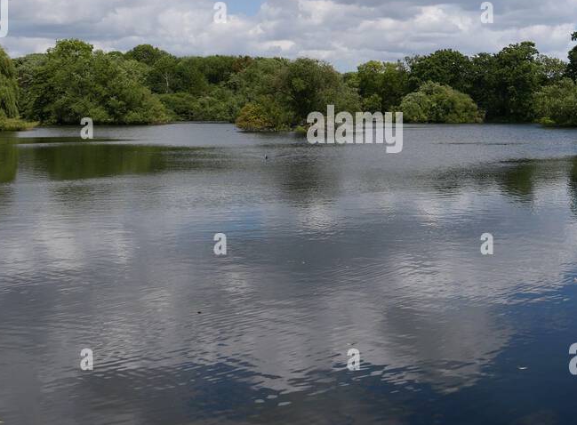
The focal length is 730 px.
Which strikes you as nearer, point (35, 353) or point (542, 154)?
point (35, 353)

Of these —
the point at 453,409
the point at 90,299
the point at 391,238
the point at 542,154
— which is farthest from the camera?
the point at 542,154

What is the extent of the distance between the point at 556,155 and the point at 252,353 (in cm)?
4618

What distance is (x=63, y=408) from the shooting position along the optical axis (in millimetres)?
10497

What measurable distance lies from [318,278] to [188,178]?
23430mm

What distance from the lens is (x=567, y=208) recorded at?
26.4 meters

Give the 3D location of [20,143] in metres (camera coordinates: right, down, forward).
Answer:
(-24.65, -6.48, 70.23)

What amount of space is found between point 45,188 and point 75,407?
85.2 ft

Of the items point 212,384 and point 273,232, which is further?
point 273,232

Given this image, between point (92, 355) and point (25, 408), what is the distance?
199 cm

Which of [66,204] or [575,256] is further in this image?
[66,204]

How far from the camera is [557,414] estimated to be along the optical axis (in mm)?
9723

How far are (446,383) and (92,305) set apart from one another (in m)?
7.76

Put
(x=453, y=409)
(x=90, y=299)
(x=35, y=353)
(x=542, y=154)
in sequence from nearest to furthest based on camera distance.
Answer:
(x=453, y=409)
(x=35, y=353)
(x=90, y=299)
(x=542, y=154)

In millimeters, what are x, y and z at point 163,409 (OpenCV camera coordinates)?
(-1683, 2673, 10357)

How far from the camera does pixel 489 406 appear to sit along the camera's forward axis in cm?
1000

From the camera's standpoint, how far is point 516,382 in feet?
35.3

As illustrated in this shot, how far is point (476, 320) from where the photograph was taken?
13589 mm

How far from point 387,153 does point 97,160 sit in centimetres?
2165

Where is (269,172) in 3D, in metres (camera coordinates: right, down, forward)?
(-1.02, -2.35, 42.27)

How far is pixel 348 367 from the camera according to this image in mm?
11553

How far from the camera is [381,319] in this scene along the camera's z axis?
45.6 feet

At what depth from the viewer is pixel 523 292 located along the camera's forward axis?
602 inches
